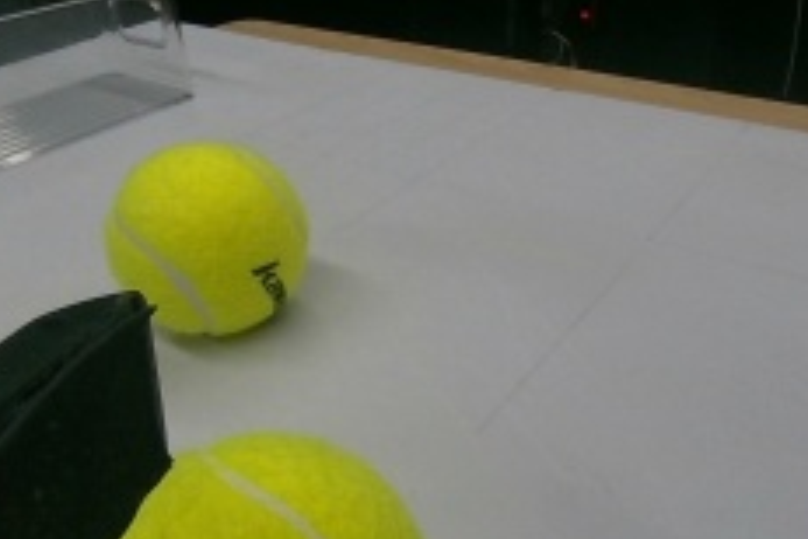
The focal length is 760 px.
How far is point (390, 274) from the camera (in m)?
0.301
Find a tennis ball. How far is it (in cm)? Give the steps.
Position in the image: (208, 218)
Endpoints: (106, 238), (306, 238)
Apparent size = 306 − 106 = 200 px
True size ≈ 6.2 cm
Depth = focal length × true size ÷ apparent size = 760 × 6.2 ÷ 200 = 23.6 cm
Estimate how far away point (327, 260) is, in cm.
31.1
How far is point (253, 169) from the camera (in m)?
0.250
